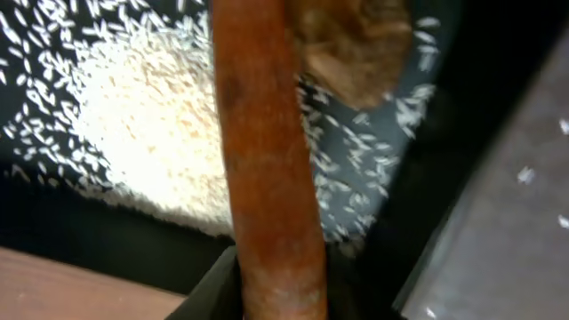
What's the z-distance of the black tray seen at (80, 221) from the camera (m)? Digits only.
0.174
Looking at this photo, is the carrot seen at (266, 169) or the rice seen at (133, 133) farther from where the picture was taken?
rice
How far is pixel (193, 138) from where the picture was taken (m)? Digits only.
0.147
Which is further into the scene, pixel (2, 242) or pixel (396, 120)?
pixel (2, 242)
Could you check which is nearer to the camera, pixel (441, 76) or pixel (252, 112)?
pixel (252, 112)
